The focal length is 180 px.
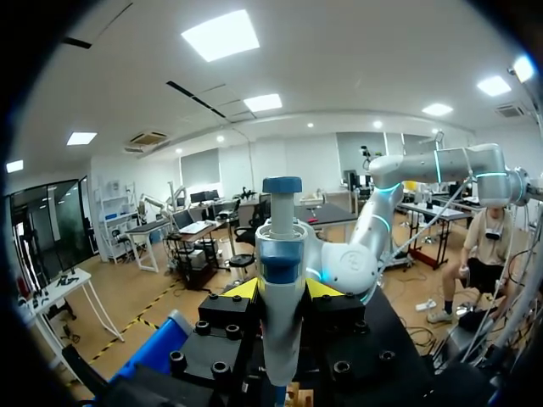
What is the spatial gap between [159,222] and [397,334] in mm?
3629

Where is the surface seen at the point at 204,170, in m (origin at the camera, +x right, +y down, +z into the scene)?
(-2.544, -1.401, 5.519)

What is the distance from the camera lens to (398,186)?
1.603 feet

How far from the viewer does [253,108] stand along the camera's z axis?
2814 millimetres

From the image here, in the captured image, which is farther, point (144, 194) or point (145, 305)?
point (144, 194)

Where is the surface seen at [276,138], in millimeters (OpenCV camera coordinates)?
(-123, -2163, 5003)

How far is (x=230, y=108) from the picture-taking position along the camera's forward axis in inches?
109.19

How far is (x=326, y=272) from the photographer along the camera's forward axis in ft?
0.968

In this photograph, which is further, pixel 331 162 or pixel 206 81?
pixel 331 162

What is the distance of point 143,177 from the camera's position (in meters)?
4.123

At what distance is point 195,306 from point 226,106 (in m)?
3.045

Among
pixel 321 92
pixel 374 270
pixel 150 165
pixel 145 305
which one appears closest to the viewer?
pixel 374 270

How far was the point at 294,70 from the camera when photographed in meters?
1.767

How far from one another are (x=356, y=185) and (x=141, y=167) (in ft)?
20.867

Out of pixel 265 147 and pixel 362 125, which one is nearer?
pixel 362 125

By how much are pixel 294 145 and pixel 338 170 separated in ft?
4.893

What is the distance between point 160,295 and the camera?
179.2 cm

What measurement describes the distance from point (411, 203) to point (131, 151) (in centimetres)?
573.4

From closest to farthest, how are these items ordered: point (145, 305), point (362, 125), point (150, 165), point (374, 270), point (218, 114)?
point (374, 270), point (145, 305), point (218, 114), point (362, 125), point (150, 165)

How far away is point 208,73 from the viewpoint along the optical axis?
4.998ft

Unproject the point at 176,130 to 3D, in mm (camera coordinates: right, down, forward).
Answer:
(-2233, -1769, 3130)

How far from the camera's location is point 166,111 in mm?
2147

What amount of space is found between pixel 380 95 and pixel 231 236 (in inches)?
139.23
